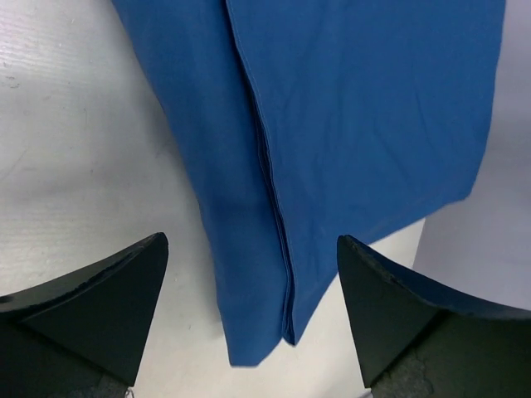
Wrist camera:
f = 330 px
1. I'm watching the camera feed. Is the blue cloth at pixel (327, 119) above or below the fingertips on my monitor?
above
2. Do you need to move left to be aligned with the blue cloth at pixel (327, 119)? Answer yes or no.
no
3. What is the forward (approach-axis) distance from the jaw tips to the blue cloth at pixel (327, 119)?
0.114 m
